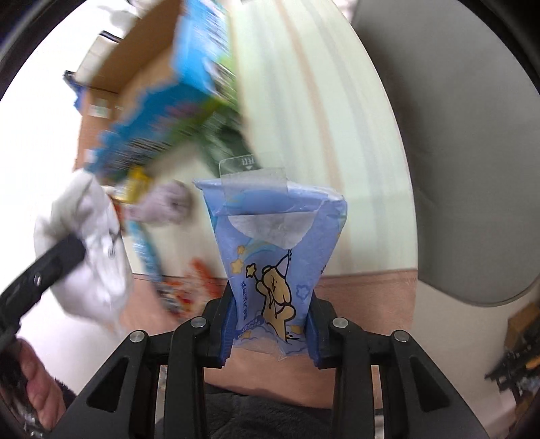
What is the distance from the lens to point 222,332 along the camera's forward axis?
7.2 centimetres

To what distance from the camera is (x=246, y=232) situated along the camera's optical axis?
0.088 meters

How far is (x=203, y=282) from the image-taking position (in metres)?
0.250

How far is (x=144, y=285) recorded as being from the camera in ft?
1.051

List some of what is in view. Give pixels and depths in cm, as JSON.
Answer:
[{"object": "cartoon dog", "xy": [276, 287], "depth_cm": 9.1}, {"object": "box", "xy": [145, 84], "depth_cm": 27.1}]

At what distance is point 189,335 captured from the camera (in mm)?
67

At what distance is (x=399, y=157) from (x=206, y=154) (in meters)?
0.201

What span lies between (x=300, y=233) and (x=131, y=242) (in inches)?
14.21

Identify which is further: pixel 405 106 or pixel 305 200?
pixel 405 106

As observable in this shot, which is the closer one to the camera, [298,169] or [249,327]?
[249,327]

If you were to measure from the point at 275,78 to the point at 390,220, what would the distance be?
7.16 inches

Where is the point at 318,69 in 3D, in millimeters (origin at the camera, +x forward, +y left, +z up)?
(160, -49, 160)

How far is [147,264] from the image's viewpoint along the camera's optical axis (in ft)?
0.993

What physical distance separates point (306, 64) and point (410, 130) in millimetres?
128

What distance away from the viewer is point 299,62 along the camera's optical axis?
166 millimetres

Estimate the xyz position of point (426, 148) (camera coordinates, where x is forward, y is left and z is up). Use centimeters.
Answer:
(10.1, -10.4, 5.3)

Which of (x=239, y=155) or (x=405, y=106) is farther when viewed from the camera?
(x=239, y=155)

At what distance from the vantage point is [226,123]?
20.6 centimetres
